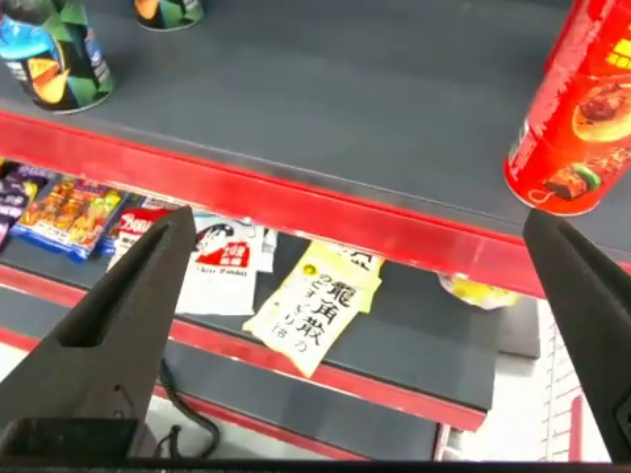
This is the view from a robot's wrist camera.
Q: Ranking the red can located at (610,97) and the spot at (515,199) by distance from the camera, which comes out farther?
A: I think the spot at (515,199).
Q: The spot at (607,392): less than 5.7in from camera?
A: Yes.
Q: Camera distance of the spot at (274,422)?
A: Close to 96.2cm.
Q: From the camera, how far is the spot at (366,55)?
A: Estimated at 37.5cm.
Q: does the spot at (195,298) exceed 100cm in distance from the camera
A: No.
